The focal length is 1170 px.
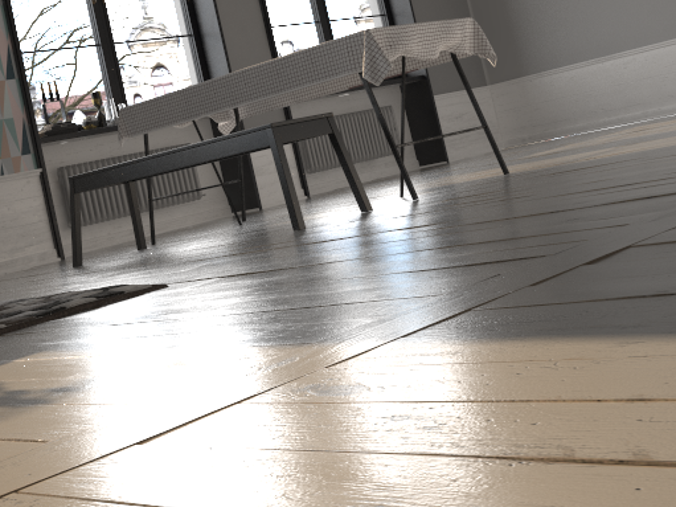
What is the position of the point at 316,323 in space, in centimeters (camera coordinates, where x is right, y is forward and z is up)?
(-4, 198, -11)

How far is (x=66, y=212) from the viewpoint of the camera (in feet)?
25.4

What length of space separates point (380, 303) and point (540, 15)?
28.9 feet

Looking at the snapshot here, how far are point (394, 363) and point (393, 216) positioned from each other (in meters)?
2.95

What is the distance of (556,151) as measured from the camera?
7.35 meters

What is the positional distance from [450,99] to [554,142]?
141cm

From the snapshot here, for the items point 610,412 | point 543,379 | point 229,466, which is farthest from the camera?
point 543,379

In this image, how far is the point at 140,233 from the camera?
6.22m

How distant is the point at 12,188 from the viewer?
7165 mm

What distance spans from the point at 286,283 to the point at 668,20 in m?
7.73

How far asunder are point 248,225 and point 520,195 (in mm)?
2587

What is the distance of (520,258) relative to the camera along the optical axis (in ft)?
7.45

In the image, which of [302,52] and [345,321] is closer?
[345,321]

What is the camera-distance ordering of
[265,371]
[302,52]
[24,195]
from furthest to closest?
1. [24,195]
2. [302,52]
3. [265,371]

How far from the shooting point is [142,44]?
1858 inches

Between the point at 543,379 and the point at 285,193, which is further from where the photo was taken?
the point at 285,193

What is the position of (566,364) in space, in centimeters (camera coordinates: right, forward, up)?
(23, 127, -11)

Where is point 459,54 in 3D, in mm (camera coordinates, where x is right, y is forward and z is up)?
(604, 5825, 983)

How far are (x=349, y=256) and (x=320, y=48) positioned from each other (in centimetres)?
244

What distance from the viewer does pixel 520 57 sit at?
10.6m

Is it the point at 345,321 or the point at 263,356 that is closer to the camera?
the point at 263,356

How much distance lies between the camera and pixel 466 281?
2.10 m

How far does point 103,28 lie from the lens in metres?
8.04
